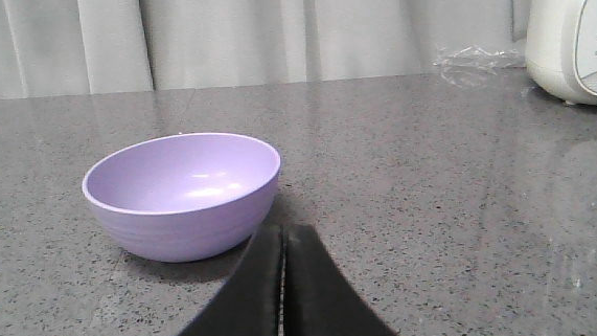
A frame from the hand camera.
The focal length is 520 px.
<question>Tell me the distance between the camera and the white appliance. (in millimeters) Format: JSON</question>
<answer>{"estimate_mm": 548}</answer>
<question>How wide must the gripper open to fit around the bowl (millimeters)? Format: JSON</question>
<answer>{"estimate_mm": 115}</answer>
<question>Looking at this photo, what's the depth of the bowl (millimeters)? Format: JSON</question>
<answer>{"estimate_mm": 406}</answer>
